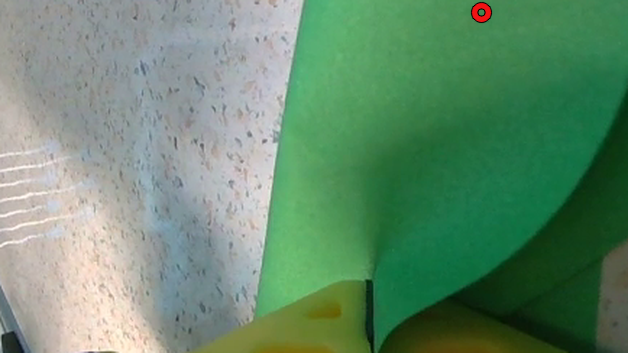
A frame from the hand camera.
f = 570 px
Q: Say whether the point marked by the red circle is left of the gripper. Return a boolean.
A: False
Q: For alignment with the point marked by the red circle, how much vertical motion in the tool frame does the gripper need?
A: 5.2 centimetres up.
